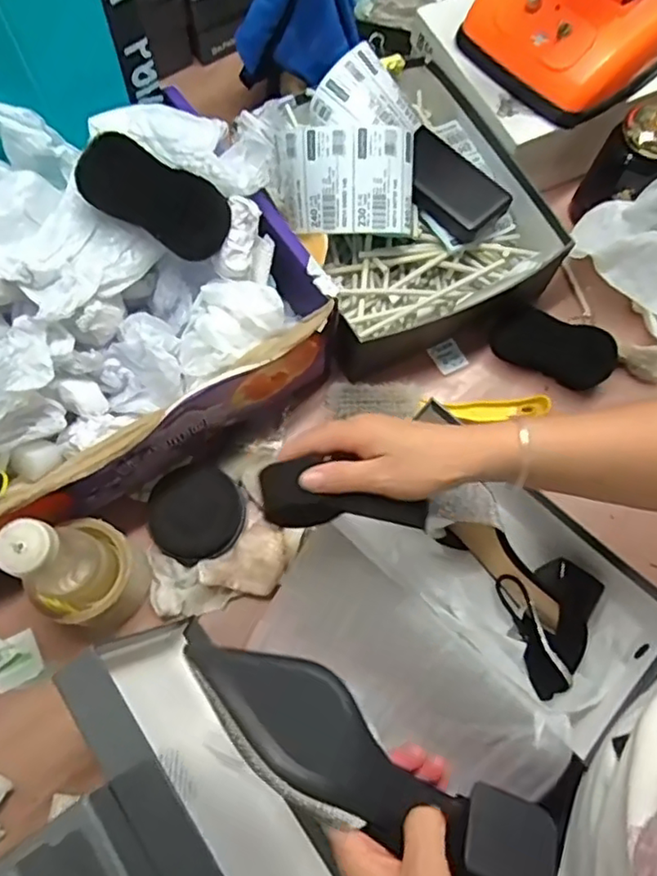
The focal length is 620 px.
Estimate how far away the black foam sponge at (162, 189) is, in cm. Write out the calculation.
Edge pixels: (81, 154), (226, 238)
Real size ~ 14.1 cm
Apparent size = sqrt((226 - 81)**2 + (238 - 154)**2) = 168 px
Distance from the camera = focal length * real size / apparent size = 620 * 14.1 / 168 = 52.0 cm
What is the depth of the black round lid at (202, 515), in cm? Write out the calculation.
Edge pixels: (191, 465), (191, 567)
Real size ~ 10.0 cm
Apparent size = 567 - 465 = 102 px
Distance from the camera = focal length * real size / apparent size = 620 * 10.0 / 102 = 60.8 cm
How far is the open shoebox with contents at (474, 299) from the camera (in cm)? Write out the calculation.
Edge pixels: (335, 360), (543, 200)
Real size ~ 29.3 cm
Apparent size = sqrt((543 - 335)**2 + (360 - 200)**2) = 262 px
Distance from the camera = focal length * real size / apparent size = 620 * 29.3 / 262 = 69.3 cm
